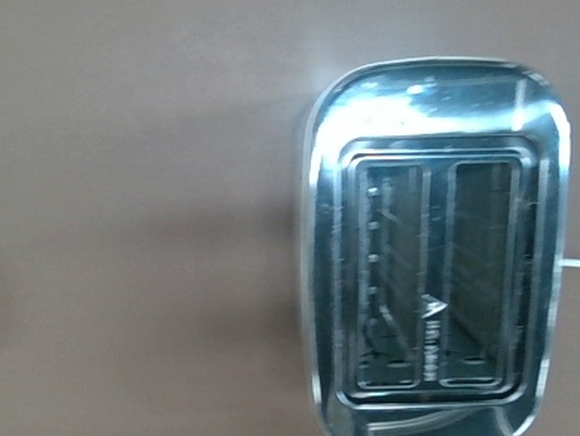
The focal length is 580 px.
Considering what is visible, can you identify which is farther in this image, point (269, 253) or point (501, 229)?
point (269, 253)

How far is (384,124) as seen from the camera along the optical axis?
0.338 m

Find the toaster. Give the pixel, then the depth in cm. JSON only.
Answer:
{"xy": [436, 295], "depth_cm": 35.3}

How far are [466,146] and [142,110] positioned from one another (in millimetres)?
290

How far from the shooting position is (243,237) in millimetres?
526

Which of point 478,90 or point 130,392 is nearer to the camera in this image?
point 478,90

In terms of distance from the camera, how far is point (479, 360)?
383 millimetres

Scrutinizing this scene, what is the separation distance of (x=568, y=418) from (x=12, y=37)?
0.628 metres

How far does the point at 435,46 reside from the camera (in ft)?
1.672

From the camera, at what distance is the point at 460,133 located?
0.338 m

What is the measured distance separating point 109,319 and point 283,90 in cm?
26.4

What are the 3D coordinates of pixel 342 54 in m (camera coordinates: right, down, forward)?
(0.044, -0.138, 0.508)

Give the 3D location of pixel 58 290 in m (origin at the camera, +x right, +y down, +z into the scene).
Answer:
(-0.217, 0.068, 0.527)

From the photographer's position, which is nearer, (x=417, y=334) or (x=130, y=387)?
(x=417, y=334)

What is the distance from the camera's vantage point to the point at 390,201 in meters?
0.360

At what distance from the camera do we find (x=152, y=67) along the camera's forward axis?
0.504 meters

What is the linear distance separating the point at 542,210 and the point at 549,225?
11mm

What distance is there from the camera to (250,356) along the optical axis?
0.542 m
